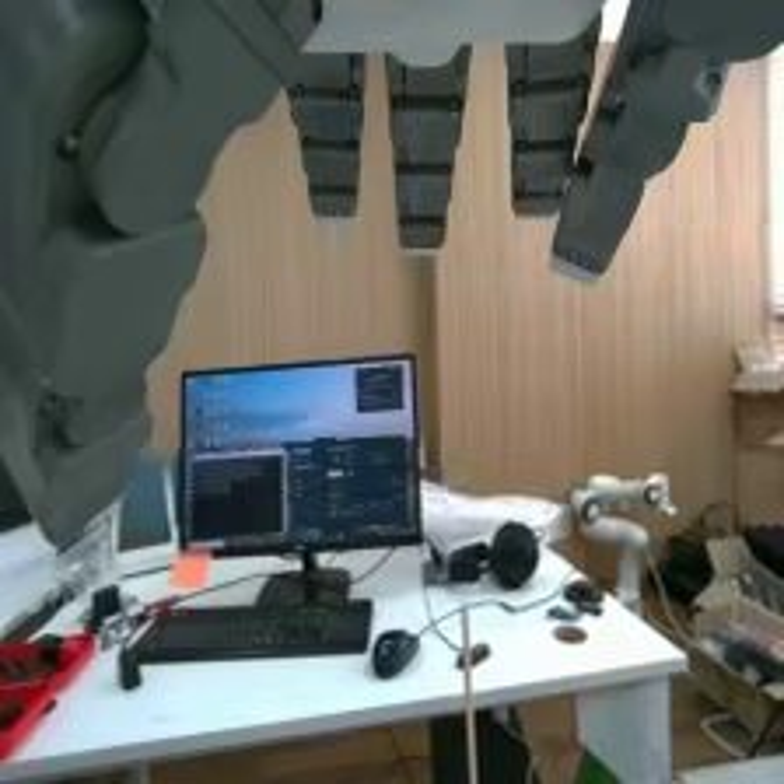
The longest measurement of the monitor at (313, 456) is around 21.0 inches.
